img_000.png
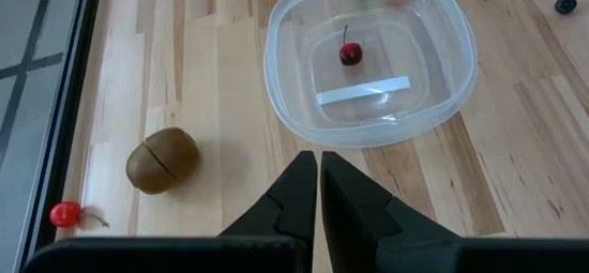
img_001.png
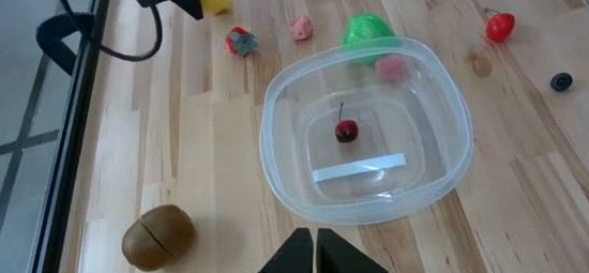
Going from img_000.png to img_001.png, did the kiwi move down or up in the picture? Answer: Down.
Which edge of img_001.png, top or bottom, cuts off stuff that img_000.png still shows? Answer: Bottom.
